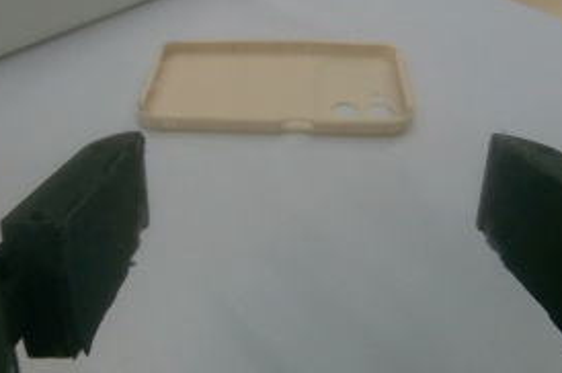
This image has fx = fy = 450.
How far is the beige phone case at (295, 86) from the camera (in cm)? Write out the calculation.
Real span: about 17.1 cm
Edge pixels: (149, 83), (409, 90)
Span in pixels = sqrt((409 - 149)^2 + (90 - 83)^2) = 260 px
Distance = focal length * real span / span in pixels = 450 * 17.1 / 260 = 29.6 cm
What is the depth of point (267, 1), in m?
0.38
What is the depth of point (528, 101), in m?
0.28
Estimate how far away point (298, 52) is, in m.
0.32
